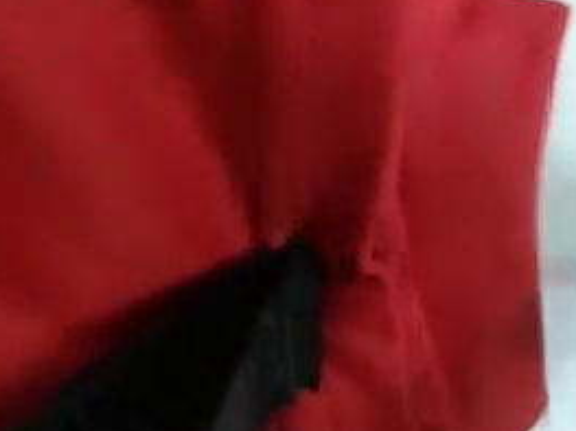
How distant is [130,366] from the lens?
10.9 cm

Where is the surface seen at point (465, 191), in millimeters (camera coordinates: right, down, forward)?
(23, -3, 126)

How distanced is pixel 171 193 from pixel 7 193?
1.9 centimetres

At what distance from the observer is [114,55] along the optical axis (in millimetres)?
117

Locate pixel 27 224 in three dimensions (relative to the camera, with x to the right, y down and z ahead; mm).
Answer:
(-31, 1, 121)

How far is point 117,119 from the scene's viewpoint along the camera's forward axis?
119 millimetres

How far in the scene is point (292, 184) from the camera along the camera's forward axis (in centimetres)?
12.3

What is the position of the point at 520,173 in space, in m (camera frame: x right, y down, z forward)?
(0.030, -0.005, 0.124)

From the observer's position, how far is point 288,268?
4.85 inches

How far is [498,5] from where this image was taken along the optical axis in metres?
0.121

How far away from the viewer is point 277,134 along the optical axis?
0.121 metres

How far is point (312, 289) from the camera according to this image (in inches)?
4.97

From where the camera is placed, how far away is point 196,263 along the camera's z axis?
0.126 meters

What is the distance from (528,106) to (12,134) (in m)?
0.062

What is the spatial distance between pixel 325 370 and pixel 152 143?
37 millimetres
